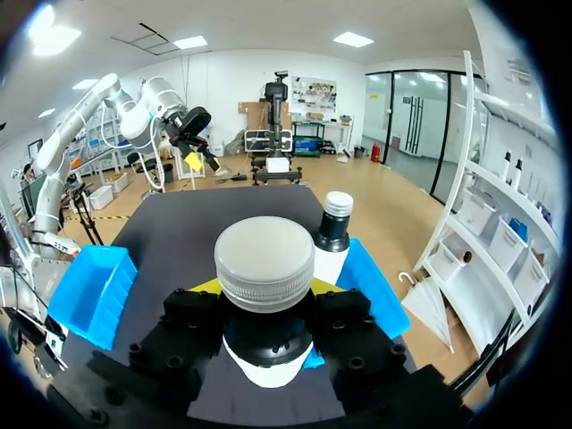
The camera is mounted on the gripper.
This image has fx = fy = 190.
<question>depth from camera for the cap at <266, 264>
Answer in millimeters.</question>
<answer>Its depth is about 74 millimeters.</answer>
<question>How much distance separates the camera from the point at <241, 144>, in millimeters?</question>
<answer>Close to 3942 millimeters.</answer>
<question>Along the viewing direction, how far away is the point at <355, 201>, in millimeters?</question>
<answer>The depth is 2330 millimeters.</answer>
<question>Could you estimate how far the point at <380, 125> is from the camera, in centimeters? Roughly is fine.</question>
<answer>I'd estimate 373 centimeters.</answer>
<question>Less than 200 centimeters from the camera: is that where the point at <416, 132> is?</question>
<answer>No.</answer>
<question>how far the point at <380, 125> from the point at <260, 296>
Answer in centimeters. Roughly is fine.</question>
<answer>Roughly 489 centimeters.</answer>
